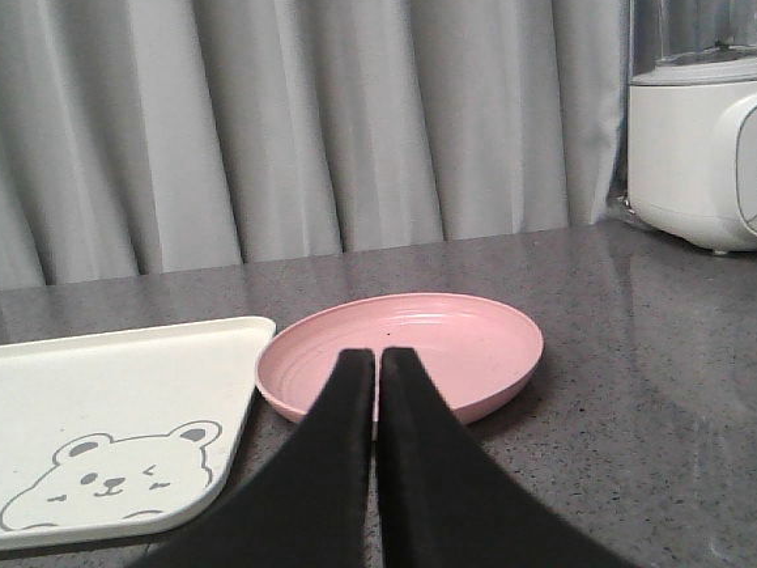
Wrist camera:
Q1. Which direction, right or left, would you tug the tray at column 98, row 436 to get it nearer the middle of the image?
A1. Right.

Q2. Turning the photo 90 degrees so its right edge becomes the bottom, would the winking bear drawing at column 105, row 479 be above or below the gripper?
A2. Above.

